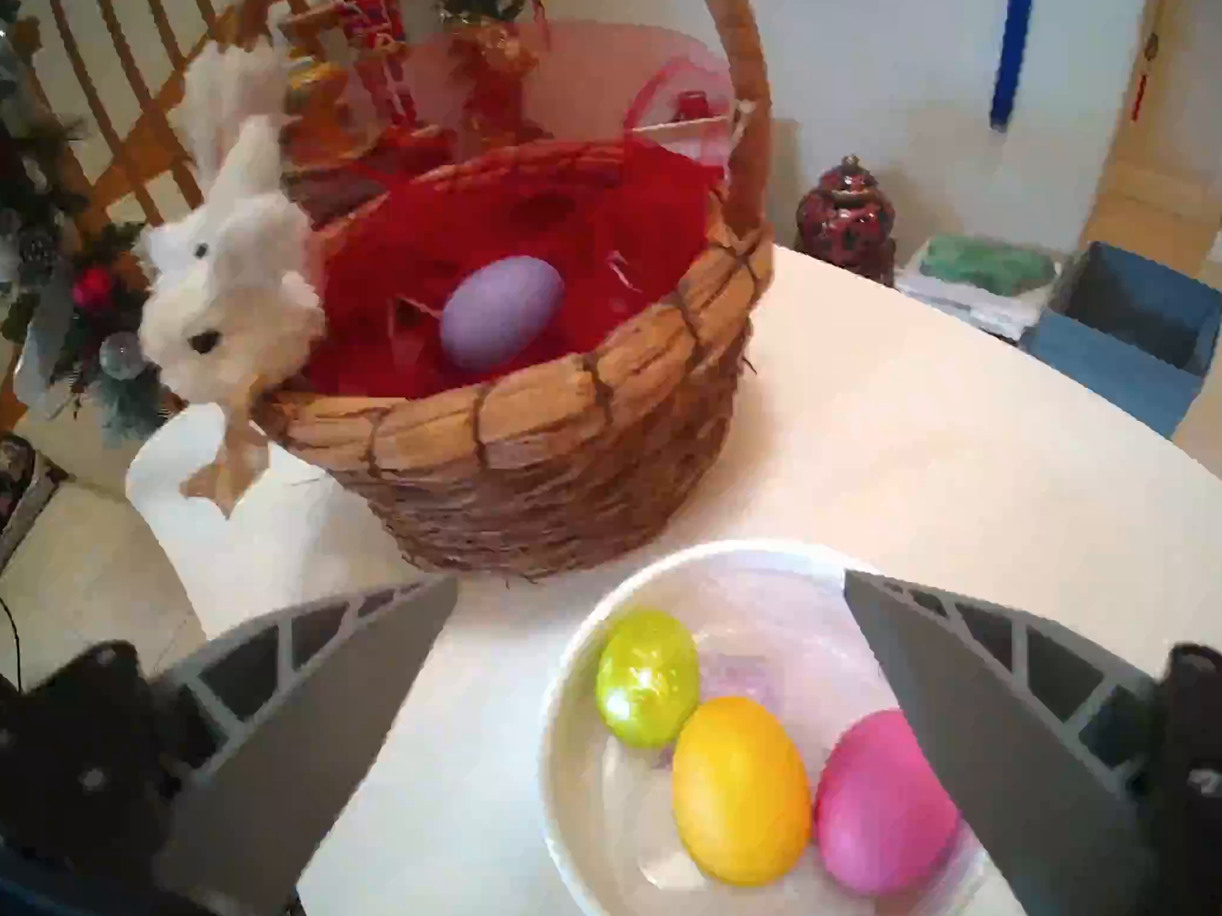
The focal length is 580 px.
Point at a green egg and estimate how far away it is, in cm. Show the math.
Pixel: (645, 677)
Edge pixels: (636, 747), (662, 611)
Size in pixels = sqrt((662 - 636)**2 + (747 - 611)**2) = 138 px
True size ~ 4.3 cm
Distance from the camera = focal length * true size / size in pixels = 580 * 4.3 / 138 = 18.1 cm
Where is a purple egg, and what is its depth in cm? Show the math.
Pixel: (502, 310)
Edge pixels: (446, 352), (553, 267)
Size in pixels = sqrt((553 - 446)**2 + (352 - 267)**2) = 137 px
True size ~ 5.3 cm
Distance from the camera = focal length * true size / size in pixels = 580 * 5.3 / 137 = 22.4 cm
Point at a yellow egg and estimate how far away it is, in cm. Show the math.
Pixel: (740, 786)
Edge pixels: (739, 696), (744, 887)
Size in pixels = sqrt((744 - 739)**2 + (887 - 696)**2) = 191 px
True size ~ 5.3 cm
Distance from the camera = focal length * true size / size in pixels = 580 * 5.3 / 191 = 16.1 cm
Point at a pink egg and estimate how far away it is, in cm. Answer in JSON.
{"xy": [876, 808], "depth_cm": 14.7}
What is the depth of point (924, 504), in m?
0.272
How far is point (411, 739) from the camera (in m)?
0.222
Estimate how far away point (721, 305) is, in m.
0.203
